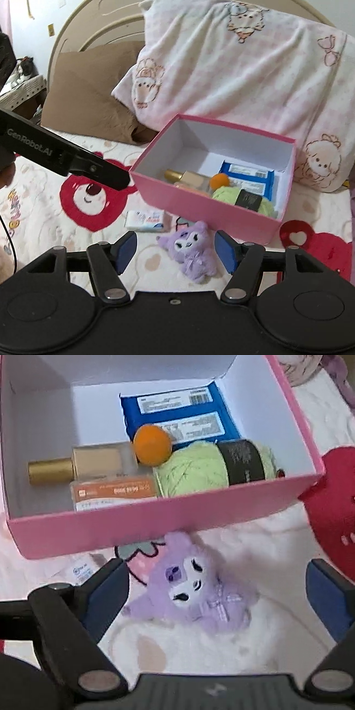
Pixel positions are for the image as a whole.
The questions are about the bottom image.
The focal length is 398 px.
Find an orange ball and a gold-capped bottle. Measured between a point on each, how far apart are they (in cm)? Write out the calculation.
Orange ball: at (152, 444), depth ≈ 40.0 cm
Gold-capped bottle: at (82, 465), depth ≈ 37.6 cm
Difference across the image ≈ 7.0 cm
Depth difference = 40.0 - 37.6 = 2.4 cm
Straight-line distance = √(difference across the image² + depth difference²) = √(7.0² + 2.4²) = 7.4 cm
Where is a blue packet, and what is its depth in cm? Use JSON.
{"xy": [178, 412], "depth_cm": 46.2}
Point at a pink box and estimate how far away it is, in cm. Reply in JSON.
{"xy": [157, 520], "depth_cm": 34.6}
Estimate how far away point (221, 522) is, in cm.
41.1
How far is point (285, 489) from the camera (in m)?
0.377
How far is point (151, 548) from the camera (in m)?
0.394
